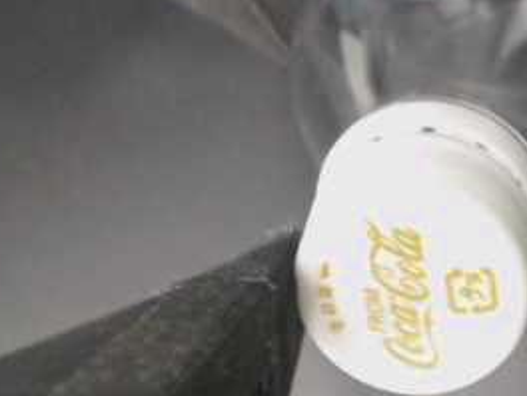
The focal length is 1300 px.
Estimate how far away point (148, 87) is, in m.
0.379
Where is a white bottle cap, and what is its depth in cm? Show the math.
Position in the image: (430, 211)
Edges: (390, 391), (454, 102)
Size in pixels = sqrt((454 - 390)^2 + (391 - 102)^2) = 296 px
Real size ≈ 4.0 cm
Distance from the camera = focal length * real size / size in pixels = 1300 * 4.0 / 296 = 17.6 cm
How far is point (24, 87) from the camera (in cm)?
38.4
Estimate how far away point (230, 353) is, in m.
0.122
